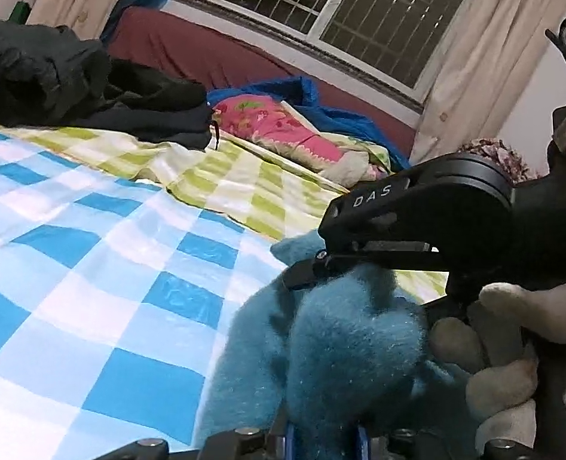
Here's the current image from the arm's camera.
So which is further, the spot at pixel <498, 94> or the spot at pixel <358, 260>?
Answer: the spot at pixel <498, 94>
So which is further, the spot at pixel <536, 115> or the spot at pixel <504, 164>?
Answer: the spot at pixel <536, 115>
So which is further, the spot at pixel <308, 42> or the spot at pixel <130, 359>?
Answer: the spot at pixel <308, 42>
